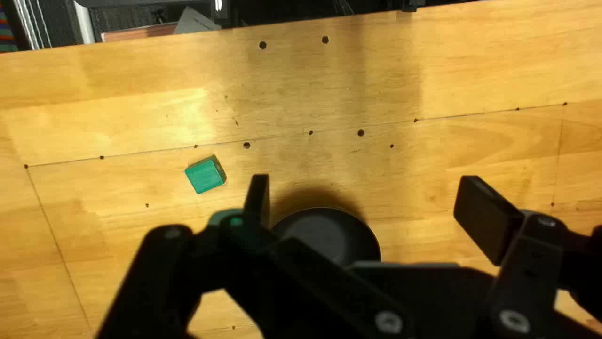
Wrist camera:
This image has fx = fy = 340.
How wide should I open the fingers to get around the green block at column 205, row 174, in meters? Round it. 0.05 meters
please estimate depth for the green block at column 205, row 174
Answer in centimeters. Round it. 47 centimeters
